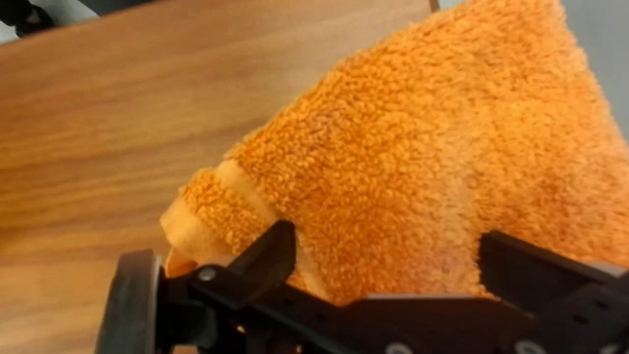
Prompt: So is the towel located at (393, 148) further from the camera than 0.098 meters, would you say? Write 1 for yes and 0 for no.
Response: 1

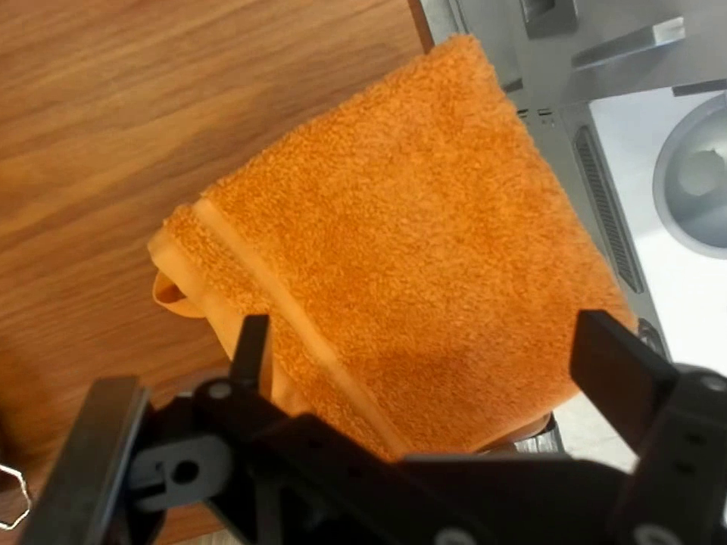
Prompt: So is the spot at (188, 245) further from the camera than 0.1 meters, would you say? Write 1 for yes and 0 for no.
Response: 1

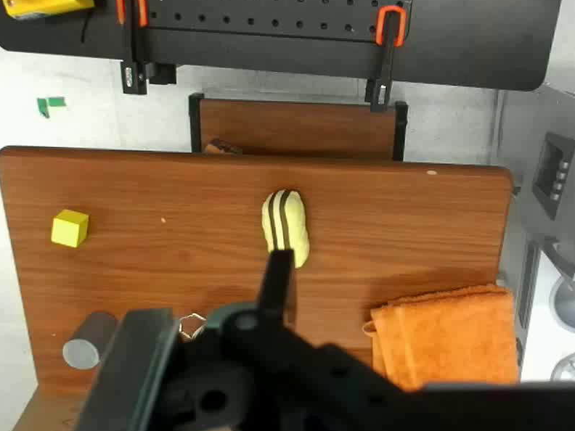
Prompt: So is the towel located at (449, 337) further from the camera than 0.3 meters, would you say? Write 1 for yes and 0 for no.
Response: 1

